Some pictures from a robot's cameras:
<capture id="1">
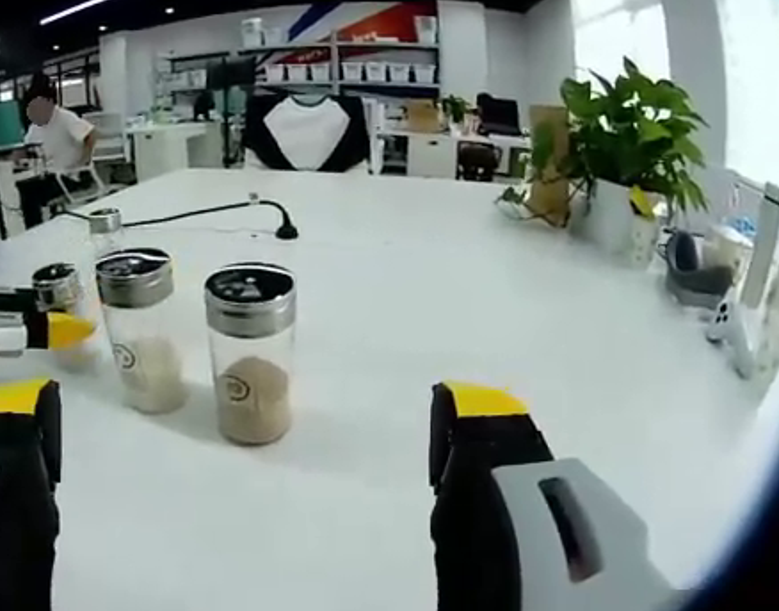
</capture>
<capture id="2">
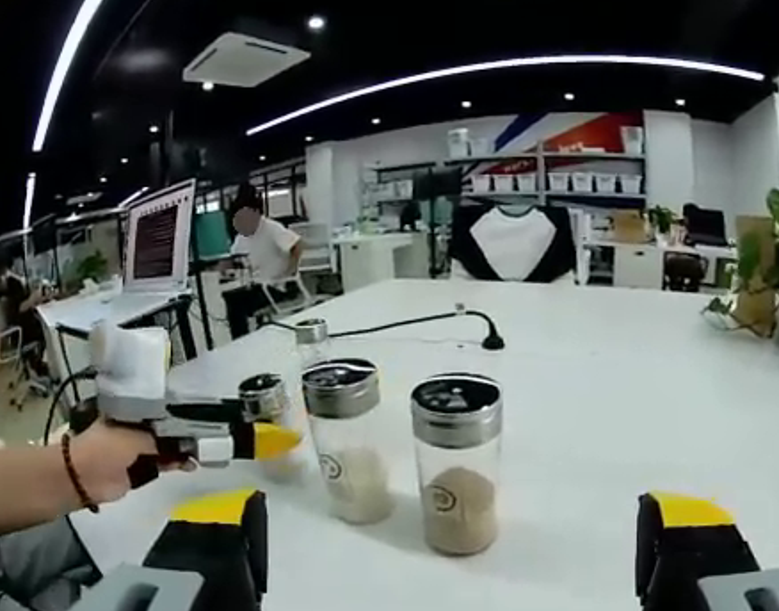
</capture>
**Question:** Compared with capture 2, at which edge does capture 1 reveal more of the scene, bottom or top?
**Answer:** Bottom.

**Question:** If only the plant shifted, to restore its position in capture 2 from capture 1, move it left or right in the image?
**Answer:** Right.

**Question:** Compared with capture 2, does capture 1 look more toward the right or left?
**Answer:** Right.

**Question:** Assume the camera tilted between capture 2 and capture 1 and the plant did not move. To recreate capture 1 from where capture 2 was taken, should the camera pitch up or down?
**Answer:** Down.

